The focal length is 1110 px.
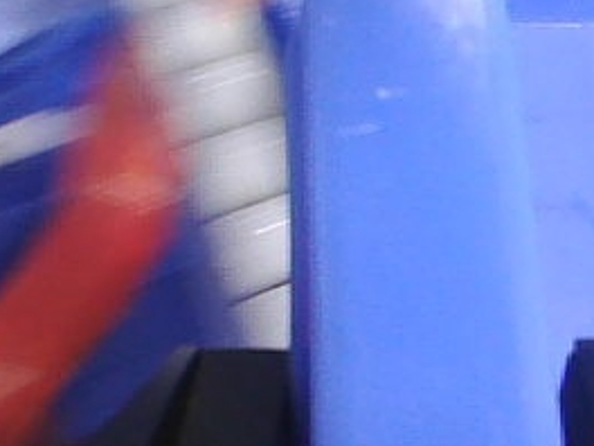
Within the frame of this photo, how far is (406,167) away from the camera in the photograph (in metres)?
0.10

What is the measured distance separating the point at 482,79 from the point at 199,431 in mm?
42

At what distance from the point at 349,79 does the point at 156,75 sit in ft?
1.15

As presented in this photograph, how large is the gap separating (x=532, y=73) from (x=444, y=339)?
23.5 centimetres

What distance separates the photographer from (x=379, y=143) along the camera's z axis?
0.10 m

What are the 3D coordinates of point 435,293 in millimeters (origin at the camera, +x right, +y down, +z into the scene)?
(12, 6, 97)

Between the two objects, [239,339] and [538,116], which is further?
[239,339]

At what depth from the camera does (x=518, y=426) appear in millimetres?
92

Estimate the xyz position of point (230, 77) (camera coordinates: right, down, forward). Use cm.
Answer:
(-2.7, -5.8, 44.5)

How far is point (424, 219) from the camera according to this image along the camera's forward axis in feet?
0.33

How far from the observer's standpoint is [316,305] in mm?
98

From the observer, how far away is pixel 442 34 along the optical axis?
10.9cm

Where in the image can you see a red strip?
(59, 275)

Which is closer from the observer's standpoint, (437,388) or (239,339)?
(437,388)

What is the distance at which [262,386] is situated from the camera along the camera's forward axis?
100mm

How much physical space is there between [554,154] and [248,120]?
152mm

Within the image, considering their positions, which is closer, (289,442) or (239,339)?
(289,442)

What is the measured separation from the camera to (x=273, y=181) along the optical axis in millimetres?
416
